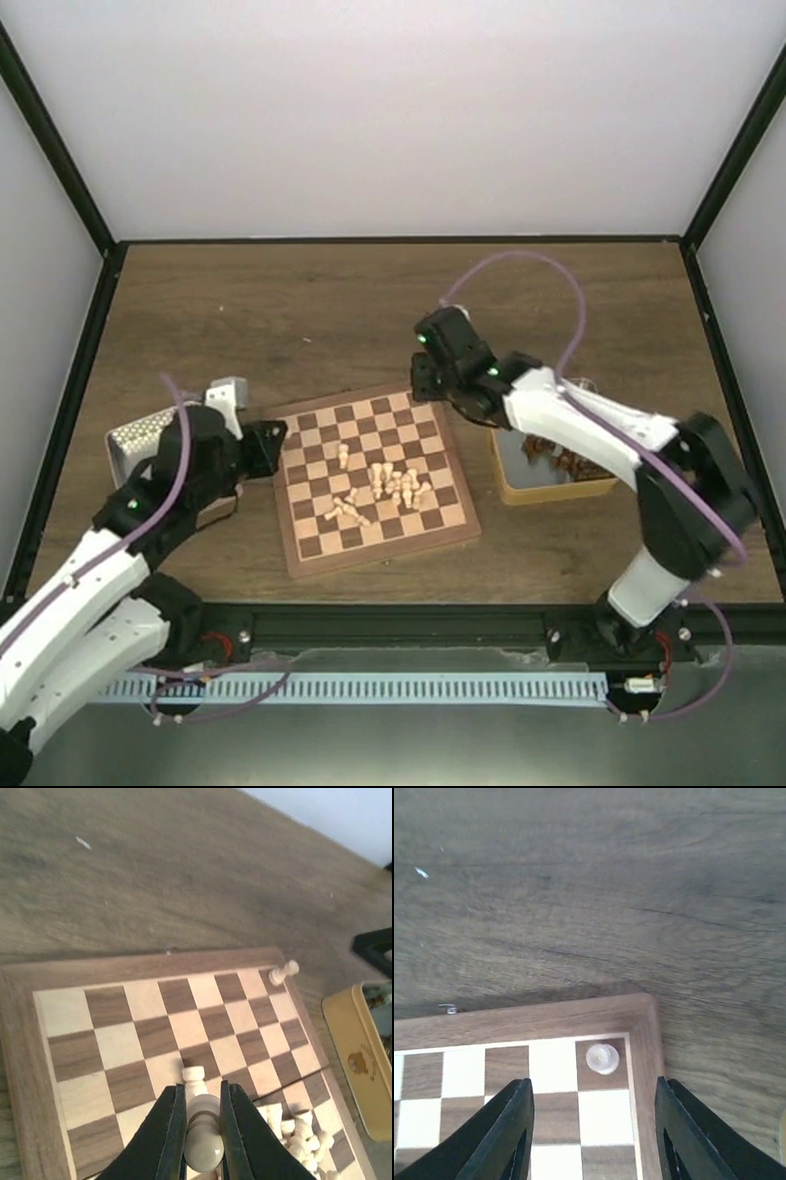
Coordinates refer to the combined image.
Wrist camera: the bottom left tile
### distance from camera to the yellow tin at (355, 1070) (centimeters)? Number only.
37.5

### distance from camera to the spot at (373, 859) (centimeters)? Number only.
79.1

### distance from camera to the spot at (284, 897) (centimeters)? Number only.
47.7

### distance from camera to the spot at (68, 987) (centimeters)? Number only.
23.0

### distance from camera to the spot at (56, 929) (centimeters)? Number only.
26.9

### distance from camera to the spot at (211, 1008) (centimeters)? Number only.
28.8

